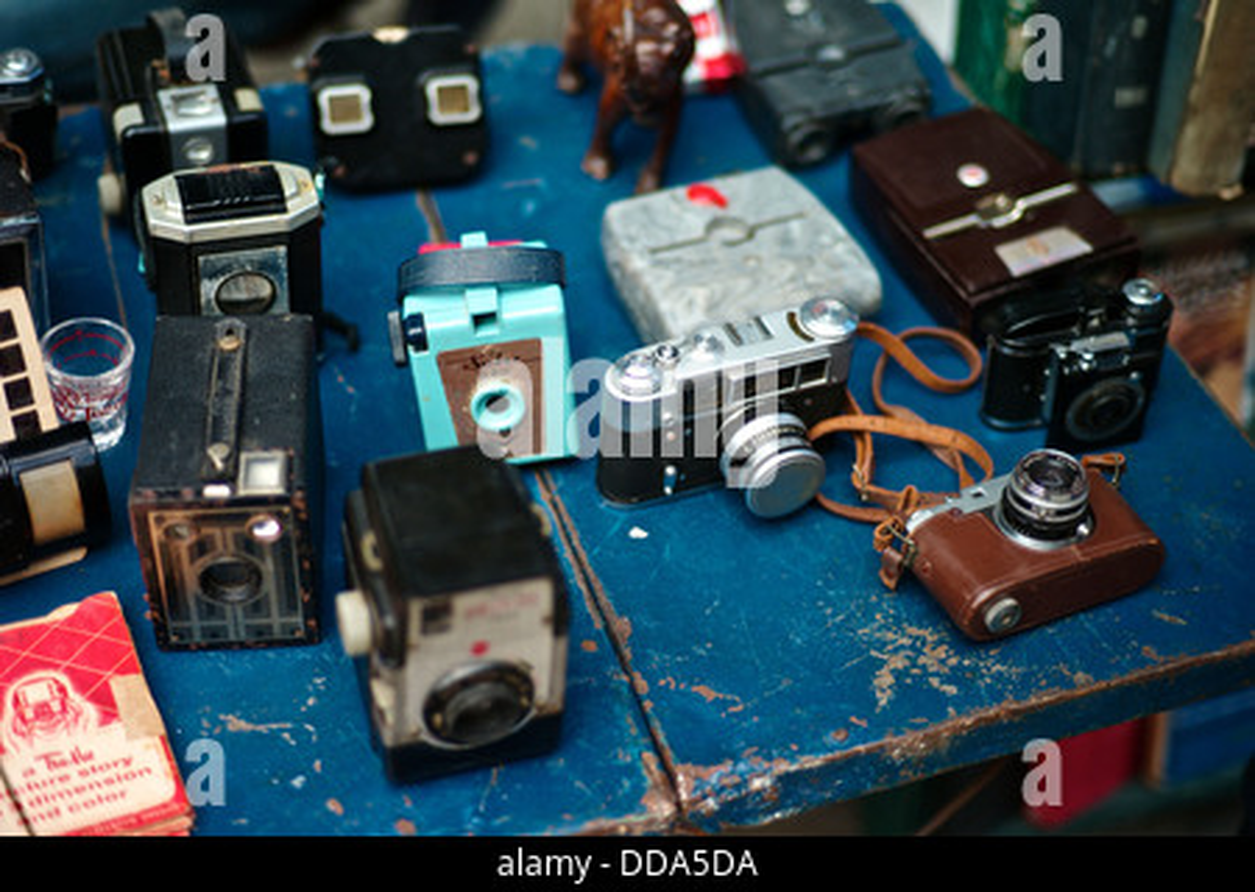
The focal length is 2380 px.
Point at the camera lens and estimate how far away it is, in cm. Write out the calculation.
Position in the image: (773, 464)
Edges: (748, 422), (796, 508)
Apparent size = √((796 − 748)² + (508 − 422)²) = 98 px
True size ≈ 4.6 cm
Distance = focal length × true size / apparent size = 2380 × 4.6 / 98 = 111.7 cm
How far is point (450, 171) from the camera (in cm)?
131.0
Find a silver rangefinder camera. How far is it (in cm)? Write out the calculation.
Position in the image: (729, 408)
Edges: (598, 466), (852, 352)
Apparent size = √((852 − 598)² + (466 − 352)²) = 278 px
True size ≈ 12.9 cm
Distance = focal length × true size / apparent size = 2380 × 12.9 / 278 = 110.4 cm
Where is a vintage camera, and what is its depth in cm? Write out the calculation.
Position in the image: (453, 614)
Edges: (430, 452), (475, 765)
Apparent size = √((475 − 430)² + (765 − 452)²) = 316 px
True size ≈ 13.0 cm
Distance = focal length × true size / apparent size = 2380 × 13.0 / 316 = 97.9 cm
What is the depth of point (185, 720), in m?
1.04
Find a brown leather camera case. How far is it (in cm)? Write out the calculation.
Position in the image: (983, 218)
Edges: (852, 165), (1133, 274)
Apparent size = √((1133 − 852)² + (274 − 165)²) = 301 px
True size ≈ 15.6 cm
Distance = focal length × true size / apparent size = 2380 × 15.6 / 301 = 123.3 cm
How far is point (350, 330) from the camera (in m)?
1.22
